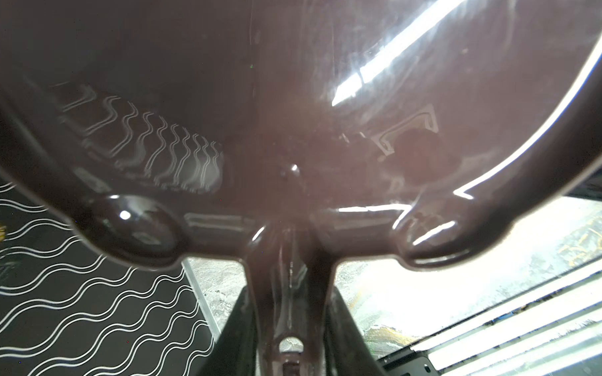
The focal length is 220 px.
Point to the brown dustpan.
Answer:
(290, 89)

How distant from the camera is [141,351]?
15.73 inches

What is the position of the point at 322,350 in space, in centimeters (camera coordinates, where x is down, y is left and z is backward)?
(4.2, -0.6, -6.5)

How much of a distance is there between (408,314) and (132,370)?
461mm

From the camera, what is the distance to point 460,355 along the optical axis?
35.4cm

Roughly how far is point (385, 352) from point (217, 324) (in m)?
0.330

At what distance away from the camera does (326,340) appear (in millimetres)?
63

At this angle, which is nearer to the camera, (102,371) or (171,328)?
(102,371)

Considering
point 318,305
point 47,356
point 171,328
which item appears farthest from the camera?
point 171,328

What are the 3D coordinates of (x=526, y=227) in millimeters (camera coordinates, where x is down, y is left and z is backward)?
(52, -318, -329)

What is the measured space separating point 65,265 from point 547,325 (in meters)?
0.733

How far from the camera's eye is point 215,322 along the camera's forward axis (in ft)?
1.584

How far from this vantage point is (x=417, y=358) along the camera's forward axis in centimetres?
36.9

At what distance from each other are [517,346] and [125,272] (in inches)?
26.09

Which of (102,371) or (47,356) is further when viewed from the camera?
(102,371)

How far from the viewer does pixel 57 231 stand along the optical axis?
0.381 metres

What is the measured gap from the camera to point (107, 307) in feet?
1.278

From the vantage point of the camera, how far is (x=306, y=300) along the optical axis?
0.236 feet
